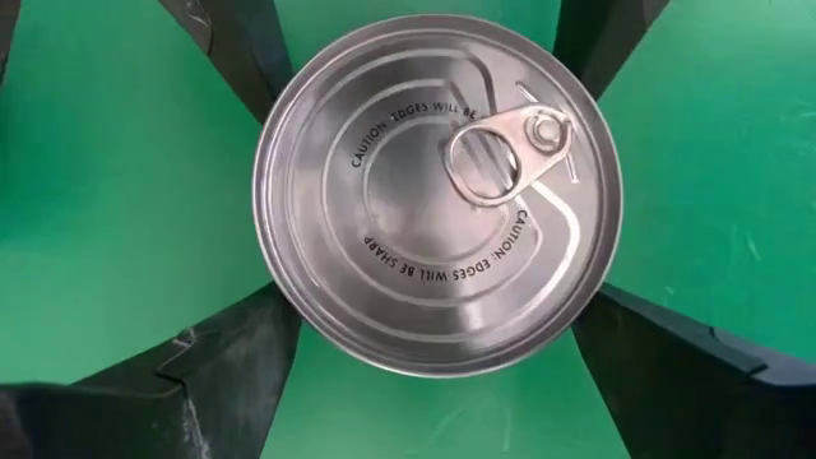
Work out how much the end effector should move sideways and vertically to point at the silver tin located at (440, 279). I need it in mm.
Left: 3 mm, up: 13 mm.
